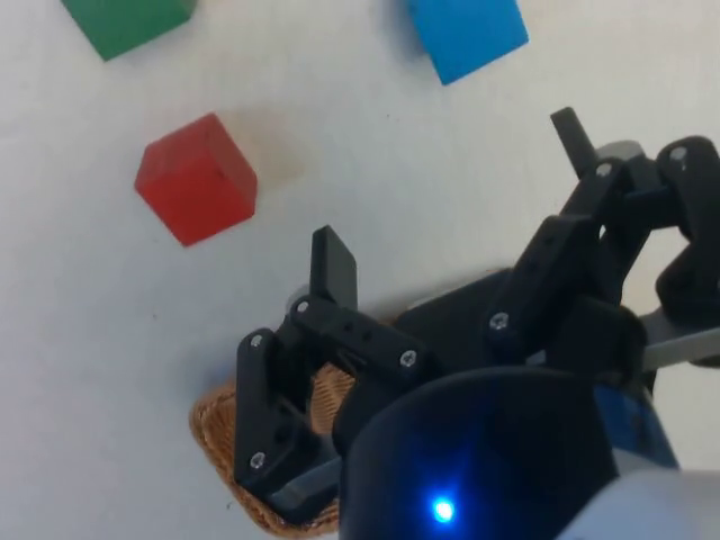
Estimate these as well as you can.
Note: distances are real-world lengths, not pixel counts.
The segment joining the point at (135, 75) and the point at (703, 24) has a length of 0.334 m.
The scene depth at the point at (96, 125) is 0.414 m.
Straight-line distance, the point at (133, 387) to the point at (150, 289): 0.105 m.
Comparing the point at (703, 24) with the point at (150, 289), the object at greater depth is the point at (150, 289).
